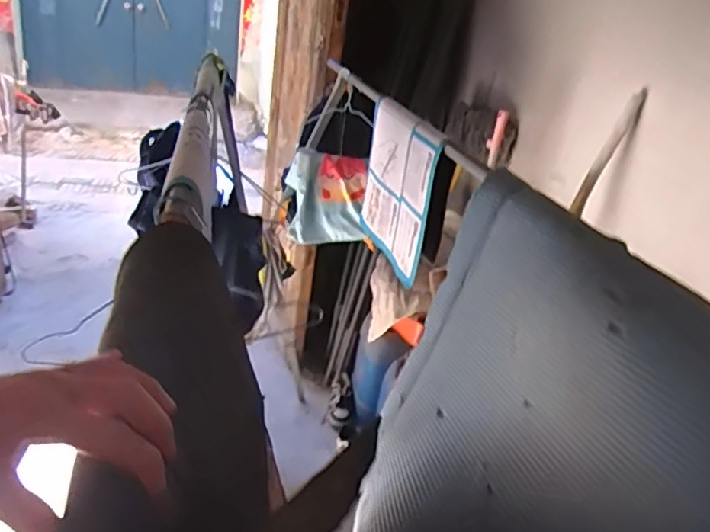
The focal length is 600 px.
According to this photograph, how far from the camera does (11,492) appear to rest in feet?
0.93

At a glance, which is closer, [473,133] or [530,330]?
[530,330]

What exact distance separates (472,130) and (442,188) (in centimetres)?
100.3

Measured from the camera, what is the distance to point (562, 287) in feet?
2.33

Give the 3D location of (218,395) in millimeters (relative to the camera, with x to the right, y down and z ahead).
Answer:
(-154, 145, 659)

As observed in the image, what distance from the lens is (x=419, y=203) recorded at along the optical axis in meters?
1.17

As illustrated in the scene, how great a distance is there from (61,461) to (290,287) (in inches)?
76.12

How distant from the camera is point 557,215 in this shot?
75.9cm

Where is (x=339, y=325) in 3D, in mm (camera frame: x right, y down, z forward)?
(-65, 234, 2357)

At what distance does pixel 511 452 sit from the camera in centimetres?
69.9

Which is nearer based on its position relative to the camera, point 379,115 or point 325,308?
point 379,115

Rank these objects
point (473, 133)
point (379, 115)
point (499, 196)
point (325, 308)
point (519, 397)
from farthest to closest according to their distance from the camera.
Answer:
point (325, 308) > point (473, 133) > point (379, 115) > point (499, 196) > point (519, 397)

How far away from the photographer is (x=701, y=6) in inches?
58.91

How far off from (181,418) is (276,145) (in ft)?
6.08

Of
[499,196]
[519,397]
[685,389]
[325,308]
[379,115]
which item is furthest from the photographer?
[325,308]

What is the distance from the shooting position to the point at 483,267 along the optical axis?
2.848 feet

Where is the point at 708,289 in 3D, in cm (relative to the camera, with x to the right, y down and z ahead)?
(70.4, 4.5, 128.1)

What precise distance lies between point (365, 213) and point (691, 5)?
0.93 m

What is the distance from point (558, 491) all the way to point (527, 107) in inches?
60.23

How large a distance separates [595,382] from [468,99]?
1.74 metres

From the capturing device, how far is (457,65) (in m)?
2.42

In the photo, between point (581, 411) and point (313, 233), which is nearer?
point (581, 411)

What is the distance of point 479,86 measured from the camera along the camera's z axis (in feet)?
7.12
